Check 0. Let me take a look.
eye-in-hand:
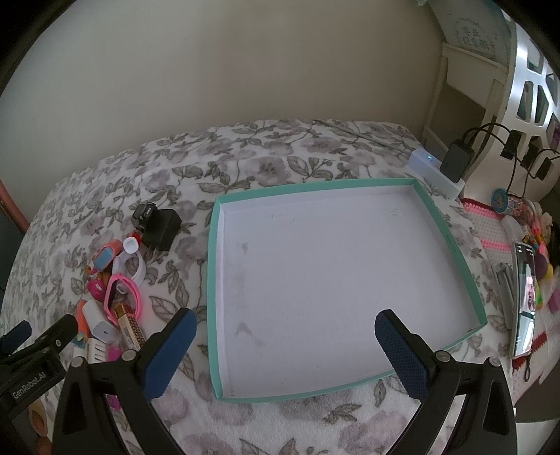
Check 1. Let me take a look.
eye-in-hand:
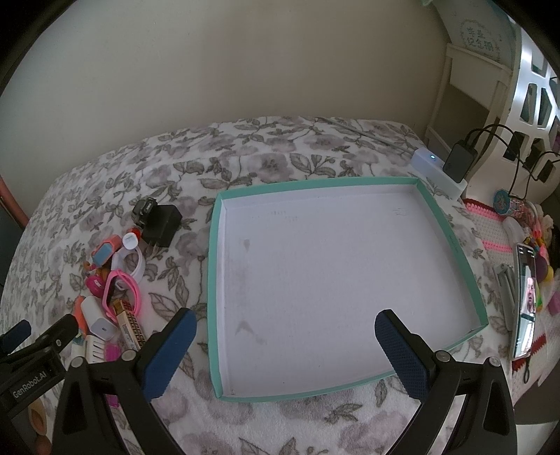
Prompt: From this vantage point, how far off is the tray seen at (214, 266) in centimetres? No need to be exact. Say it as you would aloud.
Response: Twenty-one centimetres.

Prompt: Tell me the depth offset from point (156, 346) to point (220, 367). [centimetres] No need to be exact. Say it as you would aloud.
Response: Ten centimetres.

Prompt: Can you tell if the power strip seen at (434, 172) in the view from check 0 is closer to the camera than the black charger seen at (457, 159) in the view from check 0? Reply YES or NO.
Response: NO.

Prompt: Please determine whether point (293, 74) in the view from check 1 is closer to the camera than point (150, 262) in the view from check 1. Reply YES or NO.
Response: NO.

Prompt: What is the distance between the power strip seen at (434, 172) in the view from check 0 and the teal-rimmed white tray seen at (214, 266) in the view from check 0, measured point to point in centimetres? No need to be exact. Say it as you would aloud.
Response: Thirty-eight centimetres.

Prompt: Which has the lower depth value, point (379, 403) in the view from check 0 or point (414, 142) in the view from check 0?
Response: Point (379, 403) in the view from check 0.

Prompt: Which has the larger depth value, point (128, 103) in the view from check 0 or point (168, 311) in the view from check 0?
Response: Point (128, 103) in the view from check 0.

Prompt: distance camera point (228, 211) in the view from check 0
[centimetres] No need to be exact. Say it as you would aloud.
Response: Twenty-eight centimetres.

